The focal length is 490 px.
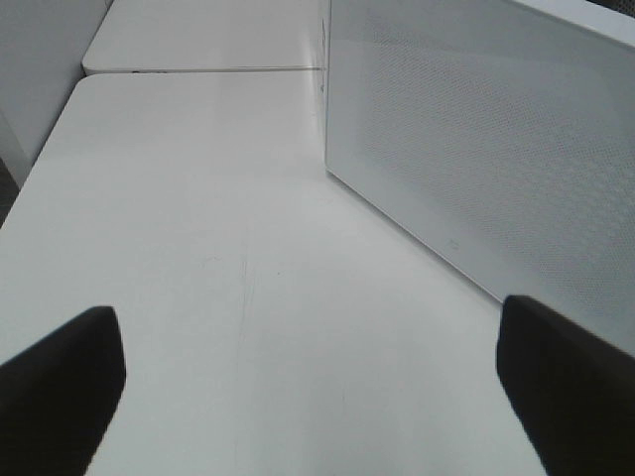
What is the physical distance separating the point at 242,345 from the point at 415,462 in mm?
162

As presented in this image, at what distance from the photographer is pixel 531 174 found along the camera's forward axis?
13.78 inches

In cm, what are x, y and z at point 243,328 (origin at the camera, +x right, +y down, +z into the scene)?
(-6.3, 9.8, 42.9)

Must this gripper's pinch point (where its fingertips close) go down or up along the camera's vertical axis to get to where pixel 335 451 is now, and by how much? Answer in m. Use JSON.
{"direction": "down", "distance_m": 0.139}

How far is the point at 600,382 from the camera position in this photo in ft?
0.28

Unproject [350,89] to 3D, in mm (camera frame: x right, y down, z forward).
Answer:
(33, -120, 465)

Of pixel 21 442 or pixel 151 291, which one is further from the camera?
pixel 151 291

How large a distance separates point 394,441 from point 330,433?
47 mm

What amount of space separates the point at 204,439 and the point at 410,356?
17.4cm

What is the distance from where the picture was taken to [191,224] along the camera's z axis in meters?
0.52

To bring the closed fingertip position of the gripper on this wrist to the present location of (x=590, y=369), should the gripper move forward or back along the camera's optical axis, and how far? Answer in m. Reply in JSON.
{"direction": "back", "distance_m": 0.034}

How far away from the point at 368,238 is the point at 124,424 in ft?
0.89

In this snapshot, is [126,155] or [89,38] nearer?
[126,155]

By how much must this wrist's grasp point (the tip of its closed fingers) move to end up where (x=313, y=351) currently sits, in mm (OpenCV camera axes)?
(-2, 82, 293)

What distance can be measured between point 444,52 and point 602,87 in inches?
4.49

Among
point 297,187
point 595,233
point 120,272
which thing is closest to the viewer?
point 595,233

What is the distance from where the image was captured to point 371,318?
1.431ft

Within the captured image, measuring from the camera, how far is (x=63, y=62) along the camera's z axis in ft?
2.24

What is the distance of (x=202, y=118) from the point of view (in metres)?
0.65

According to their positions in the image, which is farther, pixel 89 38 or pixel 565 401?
pixel 89 38

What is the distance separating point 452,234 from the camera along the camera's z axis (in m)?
0.45

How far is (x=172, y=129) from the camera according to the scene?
63.1 centimetres

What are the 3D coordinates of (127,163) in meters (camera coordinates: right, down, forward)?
(-0.224, -0.064, 0.586)

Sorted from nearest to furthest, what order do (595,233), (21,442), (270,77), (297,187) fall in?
(21,442) < (595,233) < (297,187) < (270,77)

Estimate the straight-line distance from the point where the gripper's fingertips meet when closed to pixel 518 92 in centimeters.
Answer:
27.4

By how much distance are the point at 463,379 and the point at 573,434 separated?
325 millimetres

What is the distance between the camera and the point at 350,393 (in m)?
0.39
